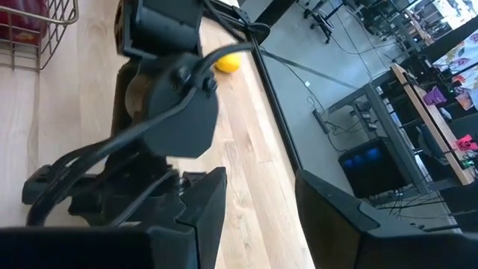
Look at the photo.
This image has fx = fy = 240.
To line the gripper up with the red fruit near x=20, y=34, it needs to move 305 mm to the left.
The red fruit near x=20, y=34 has a depth from the camera of 319 mm.
